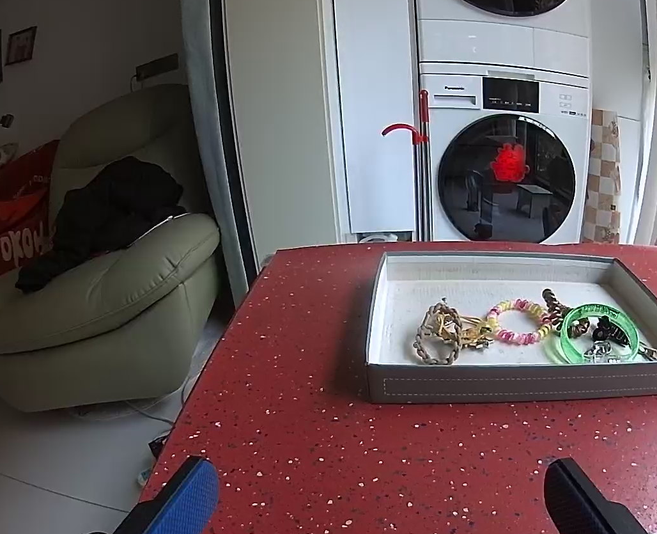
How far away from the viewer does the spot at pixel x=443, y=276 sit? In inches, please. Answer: Roughly 17.5 in
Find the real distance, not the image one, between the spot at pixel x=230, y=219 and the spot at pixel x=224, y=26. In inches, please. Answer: Roughly 22.7 in
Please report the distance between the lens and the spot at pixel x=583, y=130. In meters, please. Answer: Roughly 1.111 m
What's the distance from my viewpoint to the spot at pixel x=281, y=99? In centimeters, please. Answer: Roughly 98.8 cm
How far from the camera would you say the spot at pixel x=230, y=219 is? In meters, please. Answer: Roughly 1.158 m
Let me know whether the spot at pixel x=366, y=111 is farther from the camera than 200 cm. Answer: Nope
